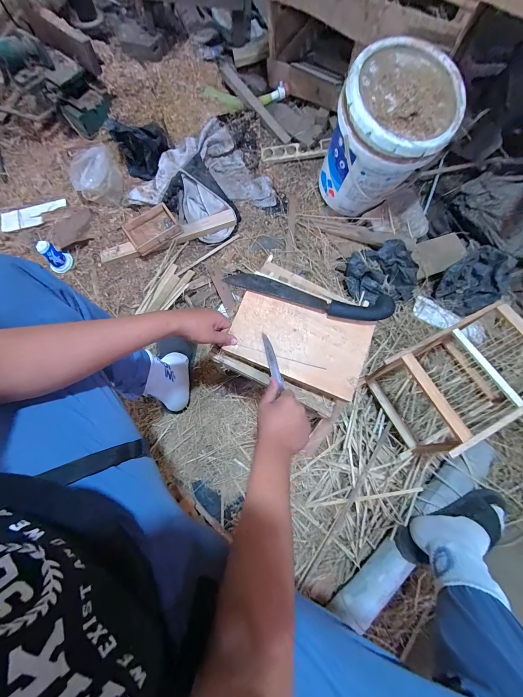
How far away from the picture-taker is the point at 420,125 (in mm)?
684

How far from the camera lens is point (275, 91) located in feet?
3.379

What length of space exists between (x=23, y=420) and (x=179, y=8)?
1523 millimetres

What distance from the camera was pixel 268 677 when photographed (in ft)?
0.693

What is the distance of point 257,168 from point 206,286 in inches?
19.43

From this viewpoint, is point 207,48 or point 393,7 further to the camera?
point 207,48

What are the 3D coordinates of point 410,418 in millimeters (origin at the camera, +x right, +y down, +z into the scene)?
(424, 200, 776)

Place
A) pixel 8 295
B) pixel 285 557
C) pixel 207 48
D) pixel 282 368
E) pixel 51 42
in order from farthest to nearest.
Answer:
1. pixel 207 48
2. pixel 51 42
3. pixel 282 368
4. pixel 8 295
5. pixel 285 557

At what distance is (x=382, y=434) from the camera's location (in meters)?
0.749

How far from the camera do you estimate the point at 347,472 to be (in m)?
0.729

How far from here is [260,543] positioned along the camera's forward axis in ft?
1.039

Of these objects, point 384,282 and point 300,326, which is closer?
point 300,326

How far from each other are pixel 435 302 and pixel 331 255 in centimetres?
36.3

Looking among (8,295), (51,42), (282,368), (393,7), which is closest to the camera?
(8,295)

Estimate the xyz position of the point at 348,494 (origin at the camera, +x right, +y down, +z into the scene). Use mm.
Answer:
(225, 378, 706)

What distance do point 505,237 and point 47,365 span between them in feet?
4.157

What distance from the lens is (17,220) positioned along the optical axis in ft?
3.015

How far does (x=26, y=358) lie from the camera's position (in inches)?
12.54

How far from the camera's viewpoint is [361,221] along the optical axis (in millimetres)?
933

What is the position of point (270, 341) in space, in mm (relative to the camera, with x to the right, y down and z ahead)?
(18, -14, 571)

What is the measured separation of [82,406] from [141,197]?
785 mm

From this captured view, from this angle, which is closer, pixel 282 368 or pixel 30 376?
pixel 30 376

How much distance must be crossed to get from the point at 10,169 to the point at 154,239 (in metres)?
0.611
